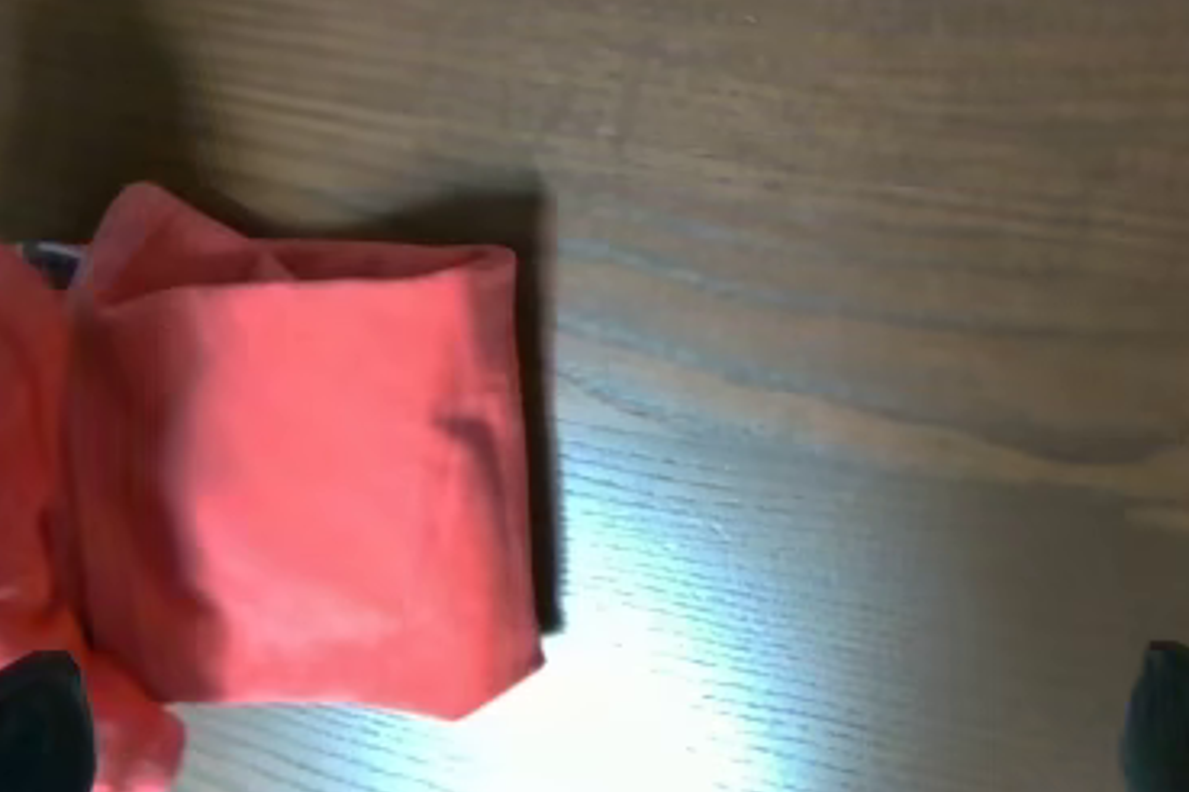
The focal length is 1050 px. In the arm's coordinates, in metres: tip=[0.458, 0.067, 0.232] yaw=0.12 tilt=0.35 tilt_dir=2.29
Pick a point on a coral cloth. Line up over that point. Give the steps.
Coral cloth: at (162, 468)
Spot straight below the gripper: (758, 357)
Gap right in the picture ≈ -0.190 m
Gap up in the picture ≈ -0.040 m
Picture right, in the arm's axes = (cos(yaw), sin(yaw)) = (cos(0.12), sin(0.12)) = (0.993, 0.120)
Picture up, in the arm's axes = (-sin(yaw), cos(yaw)) = (-0.120, 0.993)
Move = gap right · picture right + gap up · picture up = -0.190 · (0.993, 0.120) + (-0.040) · (-0.120, 0.993) = (-0.184, -0.063) m
Goal = tip + move = (0.458, 0.067) + (-0.184, -0.063) = (0.274, 0.004) m
Length of the move = √((-0.184)² + (-0.063)²) = 0.194 m
Lined up to begin with (within 0.02 m)? 0.194 ≥ 0.02, so no
